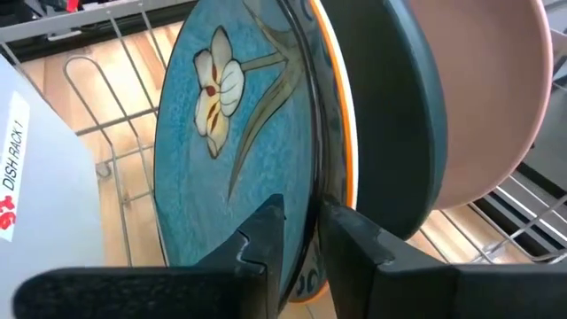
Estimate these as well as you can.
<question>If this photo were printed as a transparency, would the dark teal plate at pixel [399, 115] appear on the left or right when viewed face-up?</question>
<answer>right</answer>
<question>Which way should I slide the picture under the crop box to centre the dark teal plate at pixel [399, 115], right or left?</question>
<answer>left</answer>
